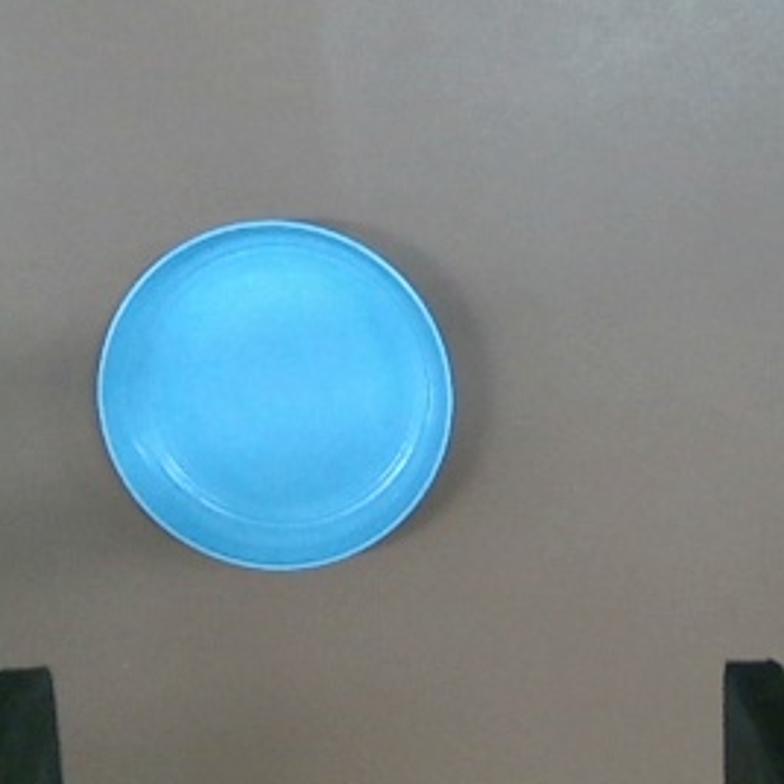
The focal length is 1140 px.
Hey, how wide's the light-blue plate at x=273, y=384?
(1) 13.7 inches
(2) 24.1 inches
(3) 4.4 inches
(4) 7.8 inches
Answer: (4) 7.8 inches
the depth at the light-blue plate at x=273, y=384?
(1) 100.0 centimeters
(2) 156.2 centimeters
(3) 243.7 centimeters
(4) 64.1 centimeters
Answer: (4) 64.1 centimeters
